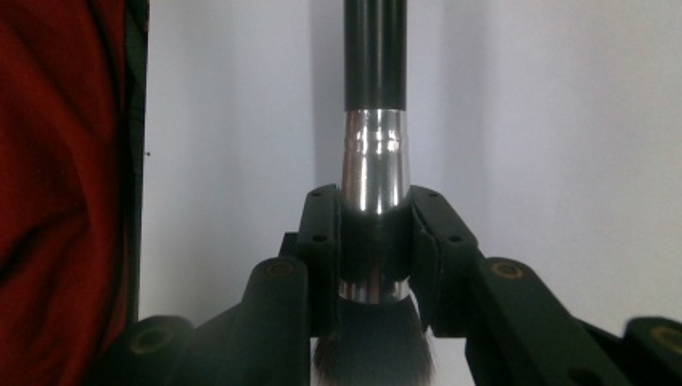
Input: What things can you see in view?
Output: I can see a brush with a black handle, my black gripper fingers, a red cloth and a plain white surface.
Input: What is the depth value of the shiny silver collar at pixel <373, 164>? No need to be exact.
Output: 8 cm
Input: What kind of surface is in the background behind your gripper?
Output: A plain, whitish surface
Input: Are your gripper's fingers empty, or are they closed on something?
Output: They are closed on the metal part of a brush.
